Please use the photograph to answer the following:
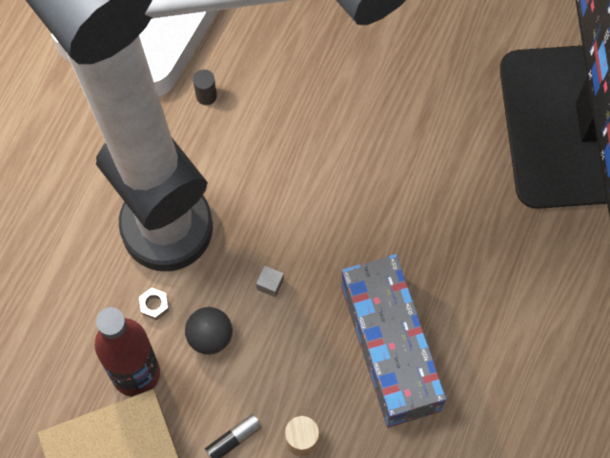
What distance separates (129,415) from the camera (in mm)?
1630

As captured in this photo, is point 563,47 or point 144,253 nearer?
point 144,253

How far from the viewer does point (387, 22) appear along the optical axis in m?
1.868

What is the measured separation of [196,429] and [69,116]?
17.50 inches

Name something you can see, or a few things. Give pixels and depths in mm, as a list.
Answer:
- cube (270, 281): 1721 mm
- cylinder (301, 436): 1637 mm

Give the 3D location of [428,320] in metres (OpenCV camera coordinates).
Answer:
(0.152, 0.112, 1.732)

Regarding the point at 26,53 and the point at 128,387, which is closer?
the point at 128,387

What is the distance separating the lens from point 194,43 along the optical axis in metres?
1.839

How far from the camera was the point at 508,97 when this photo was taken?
182.0 centimetres

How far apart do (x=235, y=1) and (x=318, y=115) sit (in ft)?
2.051

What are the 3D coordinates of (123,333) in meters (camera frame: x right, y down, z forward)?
(-0.194, 0.112, 1.509)

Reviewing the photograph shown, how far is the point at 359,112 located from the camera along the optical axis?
1825mm

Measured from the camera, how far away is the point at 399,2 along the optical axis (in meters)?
1.280

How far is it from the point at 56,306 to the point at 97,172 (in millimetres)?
183

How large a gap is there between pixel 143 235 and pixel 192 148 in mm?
148

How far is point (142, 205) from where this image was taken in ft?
5.097

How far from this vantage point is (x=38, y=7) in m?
1.154
